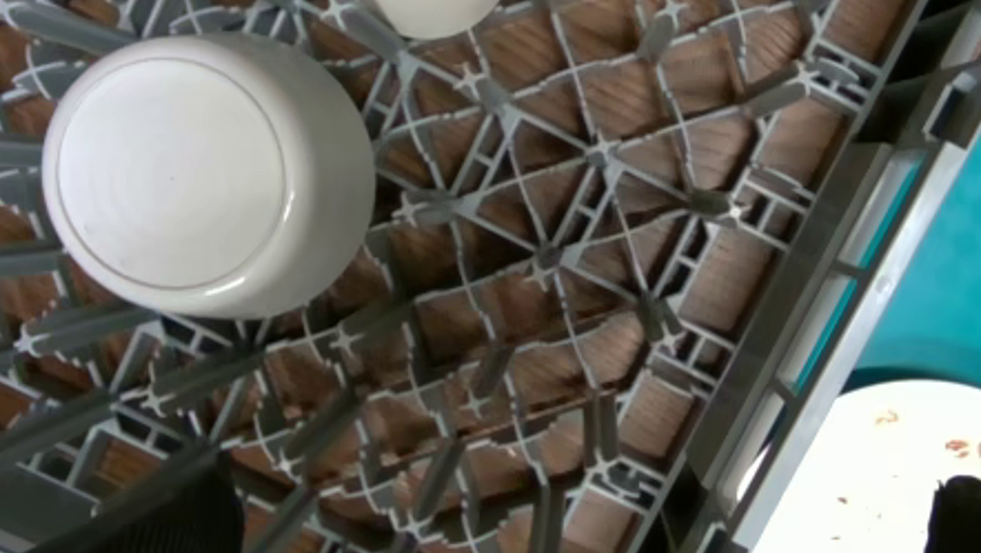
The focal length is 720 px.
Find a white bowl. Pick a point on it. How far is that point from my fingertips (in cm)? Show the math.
Where the fingertips would meet: pixel (580, 506), depth ≈ 9.5 cm
White bowl: pixel (209, 152), depth ≈ 25.0 cm
Forward = object depth - fingertip depth = 25.0 - 9.5 = 15.5 cm
Right of the fingertips ≈ -13.1 cm
Down from the fingertips ≈ -6.8 cm
Total distance = sqrt(forward^2 + right^2 + down^2) = sqrt(15.5^2 + (-13.1)^2 + (-6.8)^2) = 21.4 cm
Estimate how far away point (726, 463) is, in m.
0.293
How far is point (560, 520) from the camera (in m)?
0.327
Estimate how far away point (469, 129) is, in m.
0.336
